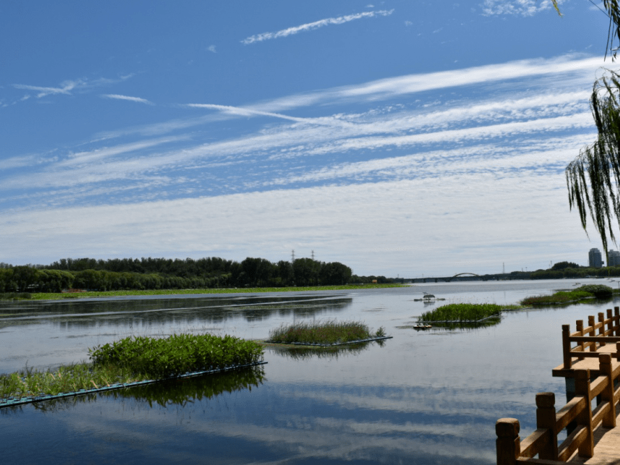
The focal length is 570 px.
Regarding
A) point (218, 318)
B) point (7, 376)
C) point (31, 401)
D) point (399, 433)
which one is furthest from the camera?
point (218, 318)

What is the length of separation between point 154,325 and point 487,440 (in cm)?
3551

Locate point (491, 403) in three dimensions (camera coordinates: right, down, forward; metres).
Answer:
(5.09, 4.80, 15.84)

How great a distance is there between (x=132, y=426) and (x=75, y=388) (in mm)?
5235

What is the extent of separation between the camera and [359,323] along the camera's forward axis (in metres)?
36.9

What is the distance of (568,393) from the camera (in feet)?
44.7

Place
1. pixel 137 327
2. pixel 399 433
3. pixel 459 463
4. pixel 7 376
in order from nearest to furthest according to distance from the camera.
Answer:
1. pixel 459 463
2. pixel 399 433
3. pixel 7 376
4. pixel 137 327

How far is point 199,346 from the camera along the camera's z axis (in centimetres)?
2299

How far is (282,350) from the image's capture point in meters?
29.0

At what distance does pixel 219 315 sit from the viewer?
188 feet

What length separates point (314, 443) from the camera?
502 inches

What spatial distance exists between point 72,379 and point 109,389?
1349 mm

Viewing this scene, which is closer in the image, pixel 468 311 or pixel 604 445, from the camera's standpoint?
pixel 604 445

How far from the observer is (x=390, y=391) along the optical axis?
17.9 m

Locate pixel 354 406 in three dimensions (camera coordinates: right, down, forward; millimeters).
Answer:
(1269, 4932, 16118)

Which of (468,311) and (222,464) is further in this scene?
(468,311)

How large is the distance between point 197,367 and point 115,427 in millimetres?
7944

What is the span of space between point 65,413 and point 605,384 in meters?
14.1

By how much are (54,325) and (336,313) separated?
2556 centimetres

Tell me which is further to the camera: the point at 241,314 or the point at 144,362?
the point at 241,314

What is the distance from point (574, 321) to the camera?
3961 cm

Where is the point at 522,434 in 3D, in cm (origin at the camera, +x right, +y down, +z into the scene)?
(468, 447, 1244)

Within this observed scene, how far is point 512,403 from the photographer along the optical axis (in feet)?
51.1
